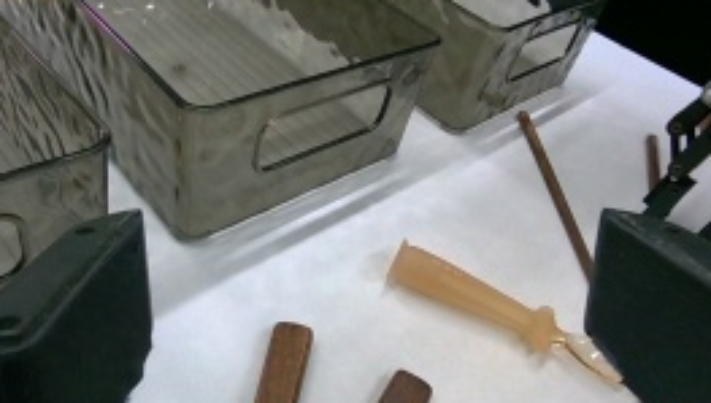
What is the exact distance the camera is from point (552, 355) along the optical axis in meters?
0.269

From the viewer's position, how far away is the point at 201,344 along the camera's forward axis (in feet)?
0.757

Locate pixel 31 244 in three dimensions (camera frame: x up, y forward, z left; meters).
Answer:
(-0.015, 0.193, 0.110)

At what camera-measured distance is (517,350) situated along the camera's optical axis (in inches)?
10.51

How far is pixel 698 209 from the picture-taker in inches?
15.14

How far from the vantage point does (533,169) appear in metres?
0.376

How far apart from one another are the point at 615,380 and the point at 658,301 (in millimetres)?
206

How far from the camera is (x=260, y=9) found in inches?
15.92

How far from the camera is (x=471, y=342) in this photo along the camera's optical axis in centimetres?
26.4

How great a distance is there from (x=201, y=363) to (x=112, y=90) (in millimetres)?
129

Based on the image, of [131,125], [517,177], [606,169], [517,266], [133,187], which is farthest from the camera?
[606,169]

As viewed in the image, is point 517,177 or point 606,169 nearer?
point 517,177

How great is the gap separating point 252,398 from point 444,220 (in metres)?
0.148

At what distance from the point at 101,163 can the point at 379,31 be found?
0.190 m

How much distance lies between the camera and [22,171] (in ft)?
0.568

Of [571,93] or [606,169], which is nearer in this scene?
[606,169]

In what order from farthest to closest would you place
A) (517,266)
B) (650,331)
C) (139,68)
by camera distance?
(517,266) → (139,68) → (650,331)

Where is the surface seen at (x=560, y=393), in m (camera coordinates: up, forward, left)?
(-0.082, 0.255, -0.088)

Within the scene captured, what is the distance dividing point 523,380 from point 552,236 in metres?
0.102

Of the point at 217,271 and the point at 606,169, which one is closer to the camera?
the point at 217,271

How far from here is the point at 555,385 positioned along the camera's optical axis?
0.845 feet

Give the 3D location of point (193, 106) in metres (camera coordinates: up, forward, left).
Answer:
(0.035, 0.215, 0.061)

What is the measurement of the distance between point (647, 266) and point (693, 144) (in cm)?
25.2
